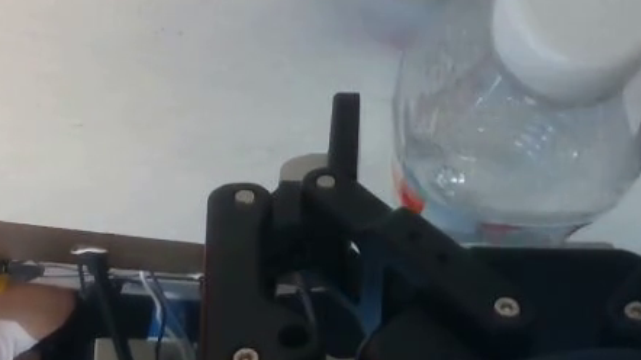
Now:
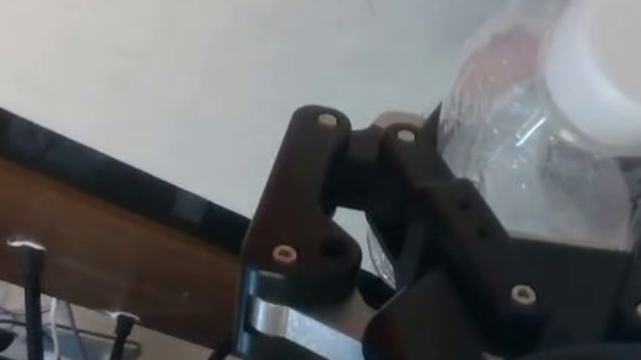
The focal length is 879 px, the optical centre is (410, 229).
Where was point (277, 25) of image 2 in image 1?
[199, 170]
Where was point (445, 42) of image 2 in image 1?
[371, 166]
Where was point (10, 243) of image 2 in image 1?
[74, 252]
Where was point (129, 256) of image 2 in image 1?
[183, 249]
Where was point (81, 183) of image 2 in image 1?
hidden
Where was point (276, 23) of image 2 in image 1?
[196, 169]
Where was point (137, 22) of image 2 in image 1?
[67, 177]
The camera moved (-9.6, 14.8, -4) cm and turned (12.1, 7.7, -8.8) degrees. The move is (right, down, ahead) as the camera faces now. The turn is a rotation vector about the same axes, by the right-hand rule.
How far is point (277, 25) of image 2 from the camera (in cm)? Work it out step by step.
Match in image 1: (199, 170)
Lens distortion: small
Corrected for the turn = (199, 170) rotated by (-12.1, -7.7, 8.8) degrees = (66, 315)
Disparity in y = 315 - 25 = 290 px
Pixels from centre = 315 - 229 = 86 px
Depth = (focal length × move down - pixels from centre × move ahead) / disparity = (879 × 14.8 - 86 × (-4)) / 290 = (13009.2 - (-344)) / 290 = 13353.2 / 290 = 46.0 cm
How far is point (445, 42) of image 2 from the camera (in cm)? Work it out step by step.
Match in image 1: (371, 166)
Lens distortion: small
Corrected for the turn = (371, 166) rotated by (-12.1, -7.7, 8.8) degrees = (246, 338)
Disparity in y = 338 - 42 = 296 px
Pixels from centre = 338 - 229 = 109 px
Depth = (focal length × move down - pixels from centre × move ahead) / disparity = (879 × 14.8 - 109 × (-4)) / 296 = (13009.2 - (-436)) / 296 = 13445.2 / 296 = 45.4 cm
